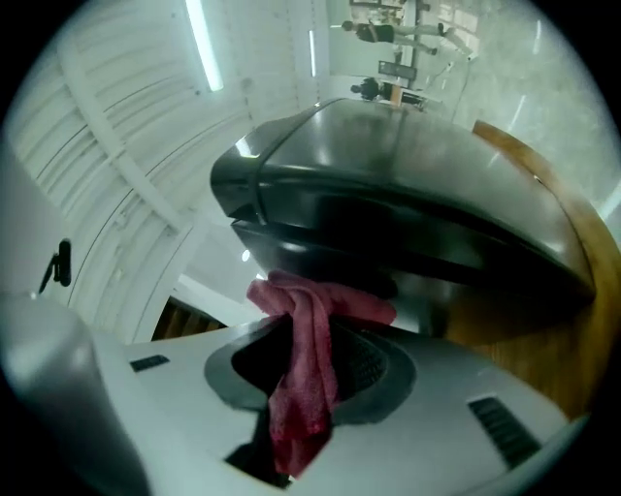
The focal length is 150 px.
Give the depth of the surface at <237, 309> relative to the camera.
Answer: approximately 43.8 inches
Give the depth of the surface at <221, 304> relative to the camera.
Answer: approximately 44.2 inches
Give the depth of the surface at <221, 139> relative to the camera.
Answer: approximately 61.9 inches
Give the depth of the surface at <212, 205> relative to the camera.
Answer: approximately 60.2 inches
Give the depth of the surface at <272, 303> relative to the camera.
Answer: approximately 4.4 inches
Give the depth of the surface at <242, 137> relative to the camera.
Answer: approximately 73.6 inches
